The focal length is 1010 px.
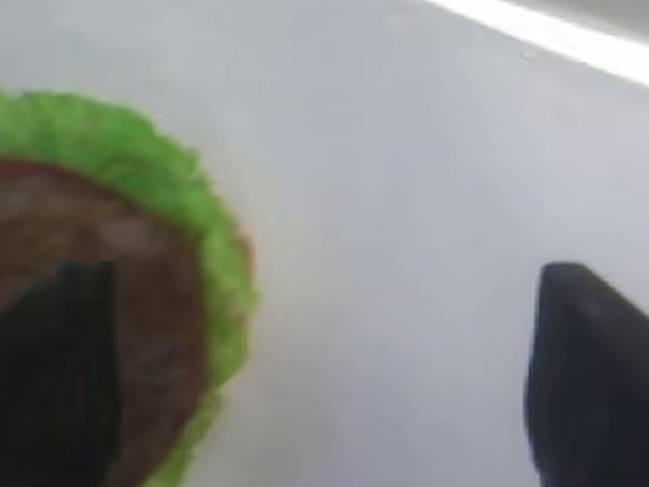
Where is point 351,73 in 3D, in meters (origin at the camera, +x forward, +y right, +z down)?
(0.277, 0.007, -0.047)

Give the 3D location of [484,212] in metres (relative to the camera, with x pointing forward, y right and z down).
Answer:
(0.280, 0.044, -0.009)

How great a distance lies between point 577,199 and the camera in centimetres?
27.9

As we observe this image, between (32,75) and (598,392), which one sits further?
(32,75)

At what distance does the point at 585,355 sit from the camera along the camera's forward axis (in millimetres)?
108

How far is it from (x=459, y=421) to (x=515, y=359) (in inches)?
0.92

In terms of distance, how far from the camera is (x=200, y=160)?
0.928 feet

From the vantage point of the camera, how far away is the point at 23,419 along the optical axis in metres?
0.098

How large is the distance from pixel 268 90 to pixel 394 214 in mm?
49

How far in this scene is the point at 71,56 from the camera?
0.281 m

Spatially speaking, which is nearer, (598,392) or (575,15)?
(598,392)

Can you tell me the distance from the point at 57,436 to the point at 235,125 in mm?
180

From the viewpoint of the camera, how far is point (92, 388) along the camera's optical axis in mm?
124

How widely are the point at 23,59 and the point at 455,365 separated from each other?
148 millimetres

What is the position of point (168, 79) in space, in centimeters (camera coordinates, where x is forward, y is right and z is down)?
(28.0, -4.4, -4.6)

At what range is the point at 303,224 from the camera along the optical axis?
283 mm

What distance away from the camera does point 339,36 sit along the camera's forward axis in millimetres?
276

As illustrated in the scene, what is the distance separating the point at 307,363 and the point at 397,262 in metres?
0.038

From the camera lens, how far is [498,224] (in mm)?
280

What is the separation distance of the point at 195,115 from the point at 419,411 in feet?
0.340

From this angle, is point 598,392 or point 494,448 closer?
point 598,392
